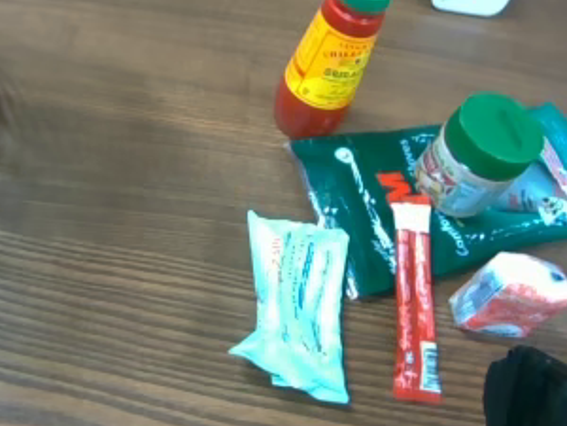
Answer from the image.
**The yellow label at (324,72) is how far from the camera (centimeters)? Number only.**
46.8

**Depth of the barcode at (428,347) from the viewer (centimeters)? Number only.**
42.4

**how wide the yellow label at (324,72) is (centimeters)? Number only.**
5.4

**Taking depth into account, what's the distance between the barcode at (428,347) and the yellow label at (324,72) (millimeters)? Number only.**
211

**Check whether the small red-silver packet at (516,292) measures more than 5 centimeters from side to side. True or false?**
True

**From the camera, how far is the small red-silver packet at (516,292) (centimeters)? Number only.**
39.8

